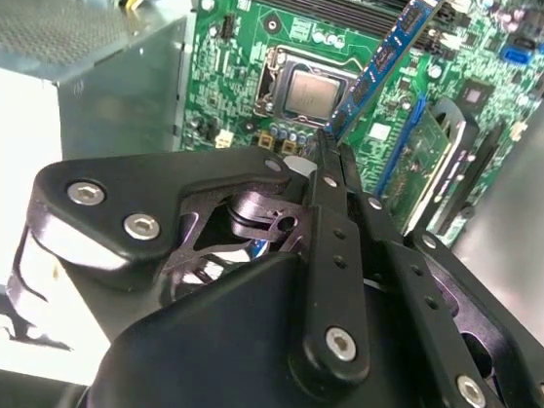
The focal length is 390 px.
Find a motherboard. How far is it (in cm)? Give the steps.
Position in the image: (293, 22)
Endpoints: (192, 65), (540, 104)
Size in pixels = sqrt((540 - 192)^2 + (104 - 65)^2) = 350 px
True size: about 24.7 cm
Depth = focal length * true size / size in pixels = 390 * 24.7 / 350 = 27.5 cm
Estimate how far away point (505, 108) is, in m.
0.27
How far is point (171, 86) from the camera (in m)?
0.27
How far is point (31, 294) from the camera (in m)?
0.08
